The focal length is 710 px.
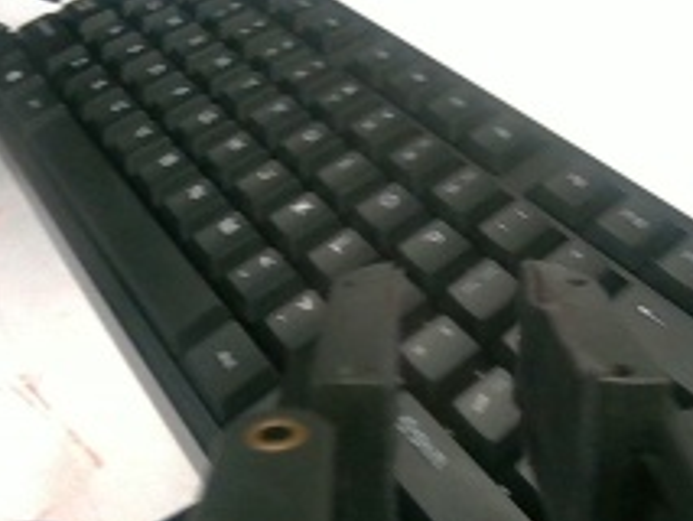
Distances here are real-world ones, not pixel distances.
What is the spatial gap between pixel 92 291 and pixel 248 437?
160mm

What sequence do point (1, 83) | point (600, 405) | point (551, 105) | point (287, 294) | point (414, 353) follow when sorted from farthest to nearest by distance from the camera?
point (1, 83), point (551, 105), point (287, 294), point (414, 353), point (600, 405)

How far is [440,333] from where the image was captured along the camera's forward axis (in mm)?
160

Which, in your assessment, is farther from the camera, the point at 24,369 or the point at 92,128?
the point at 92,128

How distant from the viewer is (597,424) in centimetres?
7.3

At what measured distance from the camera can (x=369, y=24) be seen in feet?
0.832

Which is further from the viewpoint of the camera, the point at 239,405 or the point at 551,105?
the point at 551,105

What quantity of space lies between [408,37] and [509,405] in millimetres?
178

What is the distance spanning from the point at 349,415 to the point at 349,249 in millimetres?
109

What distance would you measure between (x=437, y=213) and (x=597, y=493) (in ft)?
0.401

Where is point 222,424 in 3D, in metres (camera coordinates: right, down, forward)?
(-0.027, 0.037, 0.160)

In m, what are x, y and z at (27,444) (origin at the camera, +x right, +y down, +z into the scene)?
(-0.081, 0.047, 0.184)

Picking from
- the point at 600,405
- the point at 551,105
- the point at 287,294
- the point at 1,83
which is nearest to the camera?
the point at 600,405

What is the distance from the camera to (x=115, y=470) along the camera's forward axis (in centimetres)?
17.5

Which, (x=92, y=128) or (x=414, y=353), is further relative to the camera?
(x=92, y=128)

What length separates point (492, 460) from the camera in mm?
141

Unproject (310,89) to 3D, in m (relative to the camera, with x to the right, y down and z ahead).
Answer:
(-0.011, -0.054, 0.229)

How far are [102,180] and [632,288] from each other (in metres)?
0.155

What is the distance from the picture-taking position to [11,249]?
23.4 cm

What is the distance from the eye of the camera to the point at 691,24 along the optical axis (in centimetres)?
25.9

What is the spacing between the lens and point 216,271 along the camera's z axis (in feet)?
0.617

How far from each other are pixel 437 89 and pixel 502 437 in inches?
4.69

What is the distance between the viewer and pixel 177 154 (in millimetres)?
220
